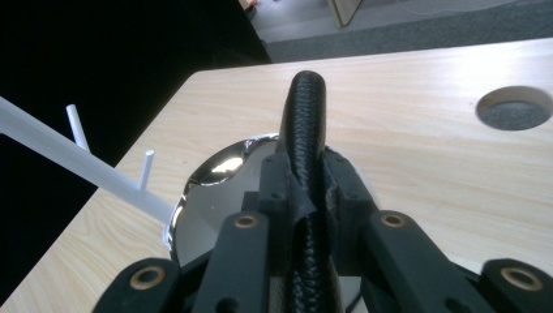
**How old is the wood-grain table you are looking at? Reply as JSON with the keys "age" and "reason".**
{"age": null, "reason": "I can't tell the table's age from a photo."}

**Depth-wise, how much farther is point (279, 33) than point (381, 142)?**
185.1 centimeters.

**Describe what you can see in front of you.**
I see a light wood-grain tabletop with a round hole on the right, and my dark gripper fingers holding a black braided item. Behind the fingers is a round, shiny chrome-rimmed object, and on the left is a white pole with short pegs. Beyond the table there is a dark area on the left and grey flooring at the top.

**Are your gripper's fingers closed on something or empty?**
They are closed on a black braided item that looks like a strap or cord.

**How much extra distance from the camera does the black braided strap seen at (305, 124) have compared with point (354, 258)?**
5.1 centimeters.

